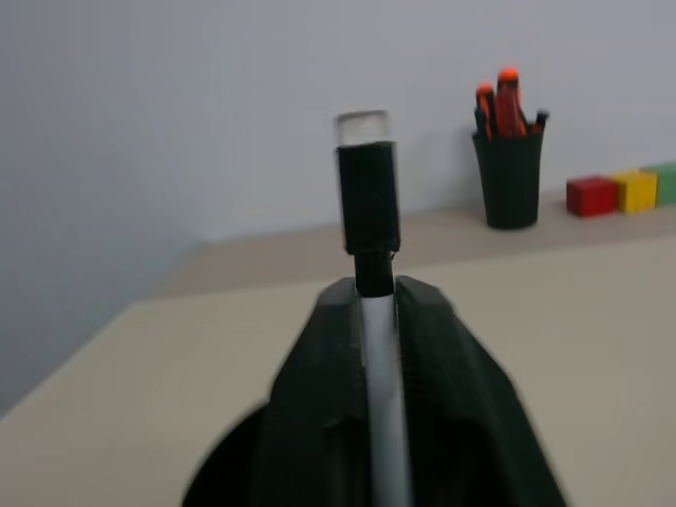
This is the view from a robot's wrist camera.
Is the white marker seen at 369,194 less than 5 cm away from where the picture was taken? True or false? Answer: False.
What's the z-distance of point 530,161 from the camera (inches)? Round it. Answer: 20 in.
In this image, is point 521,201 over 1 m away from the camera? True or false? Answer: False.
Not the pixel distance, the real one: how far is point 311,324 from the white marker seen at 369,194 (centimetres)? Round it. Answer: 3 cm.
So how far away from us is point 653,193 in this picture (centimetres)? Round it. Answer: 51 cm.
